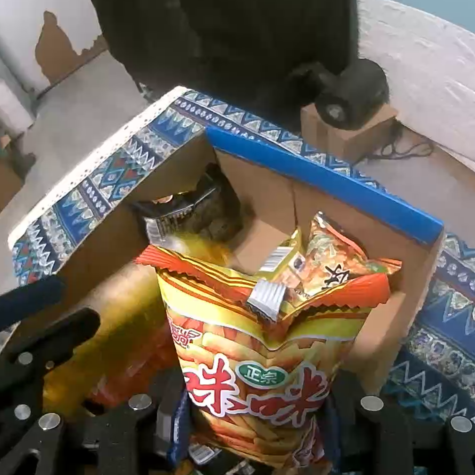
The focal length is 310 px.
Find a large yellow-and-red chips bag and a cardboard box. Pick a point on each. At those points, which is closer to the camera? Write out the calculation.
Large yellow-and-red chips bag: at (258, 378), depth ≈ 7.5 cm
Cardboard box: at (347, 144), depth ≈ 70.7 cm
Depths: 7.5 < 70.7
Closer to the camera: large yellow-and-red chips bag
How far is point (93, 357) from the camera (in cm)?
15.2
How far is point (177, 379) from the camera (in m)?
0.087
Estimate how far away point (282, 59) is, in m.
0.598
